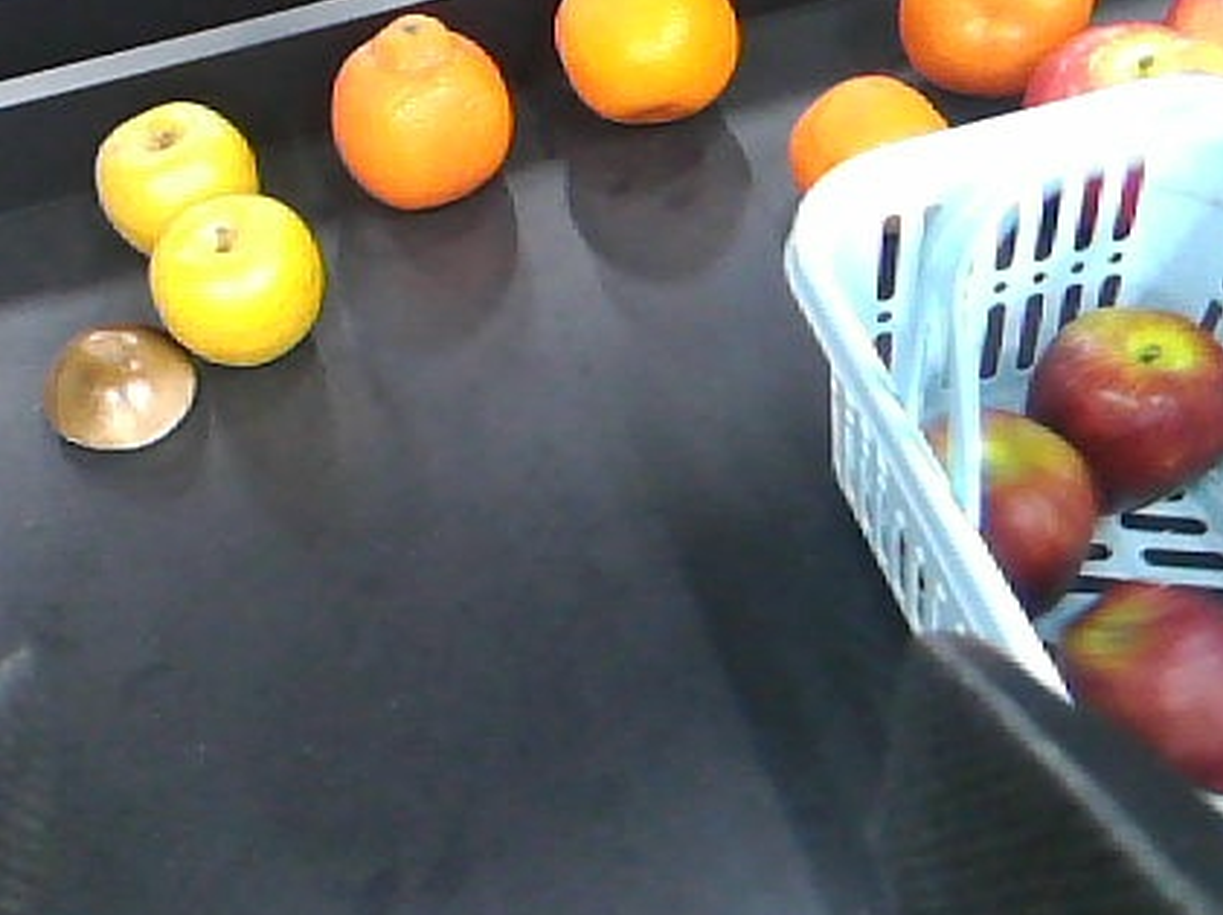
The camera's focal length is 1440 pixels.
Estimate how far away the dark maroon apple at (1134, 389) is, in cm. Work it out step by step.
Real size ≈ 7.2 cm
Edge pixels: (1075, 321), (1204, 470)
Size in the image = √((1204 − 1075)² + (470 − 321)²) = 197 px
Distance from the camera = focal length × real size / size in the image = 1440 × 7.2 / 197 = 52.6 cm
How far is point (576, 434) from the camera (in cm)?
65.1
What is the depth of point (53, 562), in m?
0.641
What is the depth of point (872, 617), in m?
0.574
